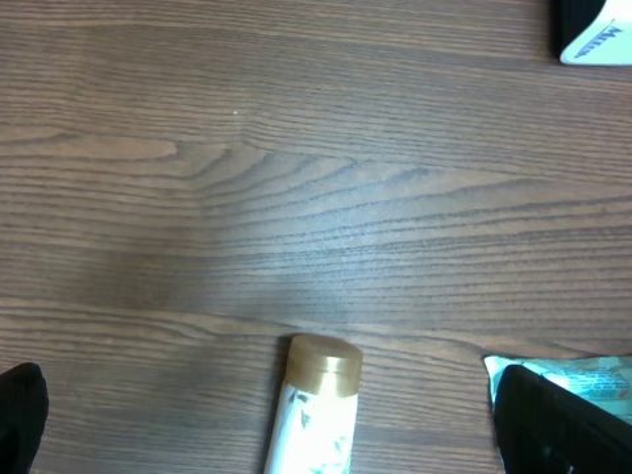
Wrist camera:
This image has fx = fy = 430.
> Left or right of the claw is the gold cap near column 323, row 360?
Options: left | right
right
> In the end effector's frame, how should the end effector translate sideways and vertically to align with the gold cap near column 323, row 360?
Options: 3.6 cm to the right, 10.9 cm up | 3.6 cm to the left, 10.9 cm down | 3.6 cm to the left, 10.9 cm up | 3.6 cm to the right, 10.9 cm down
3.6 cm to the right, 10.9 cm down
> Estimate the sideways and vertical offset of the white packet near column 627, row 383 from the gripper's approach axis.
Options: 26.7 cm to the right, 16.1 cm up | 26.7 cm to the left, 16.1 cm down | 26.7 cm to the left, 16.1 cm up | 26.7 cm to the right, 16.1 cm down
26.7 cm to the right, 16.1 cm down
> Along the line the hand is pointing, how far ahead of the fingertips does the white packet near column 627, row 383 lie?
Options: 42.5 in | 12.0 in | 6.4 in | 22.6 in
6.4 in
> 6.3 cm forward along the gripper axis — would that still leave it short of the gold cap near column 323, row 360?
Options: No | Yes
Yes
